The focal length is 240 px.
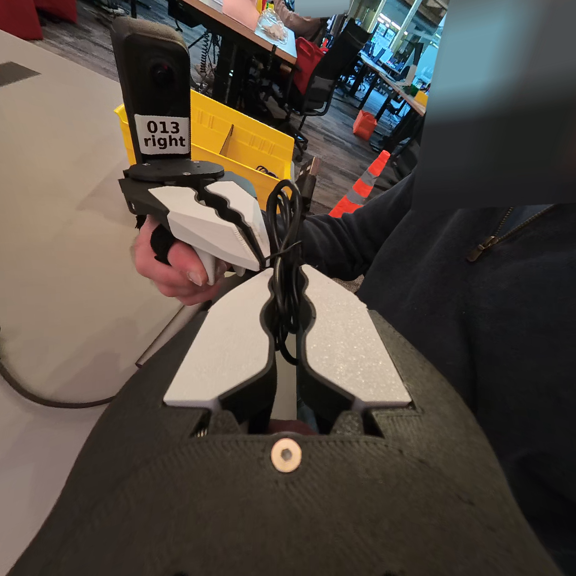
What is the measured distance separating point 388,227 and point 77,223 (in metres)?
0.46

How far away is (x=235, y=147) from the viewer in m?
0.56

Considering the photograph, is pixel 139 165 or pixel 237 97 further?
pixel 237 97

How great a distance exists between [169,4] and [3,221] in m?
1.75

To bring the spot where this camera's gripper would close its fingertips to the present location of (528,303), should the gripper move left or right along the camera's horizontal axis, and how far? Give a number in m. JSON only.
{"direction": "right", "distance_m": 0.206}

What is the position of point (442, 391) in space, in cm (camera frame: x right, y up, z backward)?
(4.1, -2.8, -6.5)

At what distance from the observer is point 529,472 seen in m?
0.19

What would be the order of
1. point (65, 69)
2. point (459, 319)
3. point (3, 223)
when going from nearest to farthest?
point (459, 319) < point (3, 223) < point (65, 69)

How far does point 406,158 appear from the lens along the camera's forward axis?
2.35 meters

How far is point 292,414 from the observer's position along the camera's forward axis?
29.8 centimetres

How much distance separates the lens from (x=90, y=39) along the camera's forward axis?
219.3 cm

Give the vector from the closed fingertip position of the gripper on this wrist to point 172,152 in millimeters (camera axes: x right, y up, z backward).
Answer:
(-99, 106, -64)

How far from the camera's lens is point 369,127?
3970 millimetres

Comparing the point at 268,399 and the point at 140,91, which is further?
the point at 140,91

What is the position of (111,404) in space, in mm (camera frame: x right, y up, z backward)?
(-46, -30, -62)

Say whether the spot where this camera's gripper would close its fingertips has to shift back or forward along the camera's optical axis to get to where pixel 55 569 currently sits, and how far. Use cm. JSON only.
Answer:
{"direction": "back", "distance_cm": 10.6}

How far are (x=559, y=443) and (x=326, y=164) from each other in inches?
118.06

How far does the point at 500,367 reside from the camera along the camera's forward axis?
21.2 cm

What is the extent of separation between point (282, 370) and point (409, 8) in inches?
293.26

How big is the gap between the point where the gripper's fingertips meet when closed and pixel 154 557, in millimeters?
119

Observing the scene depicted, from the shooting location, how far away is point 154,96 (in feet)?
0.56

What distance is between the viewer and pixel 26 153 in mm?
364

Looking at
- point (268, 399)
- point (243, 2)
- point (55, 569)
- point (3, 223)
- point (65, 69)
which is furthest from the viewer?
point (243, 2)

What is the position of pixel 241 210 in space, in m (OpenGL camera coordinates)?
(-0.029, 0.048, -0.149)

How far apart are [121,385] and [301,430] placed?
0.20m

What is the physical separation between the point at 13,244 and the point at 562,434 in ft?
1.83

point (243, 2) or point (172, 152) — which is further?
point (243, 2)
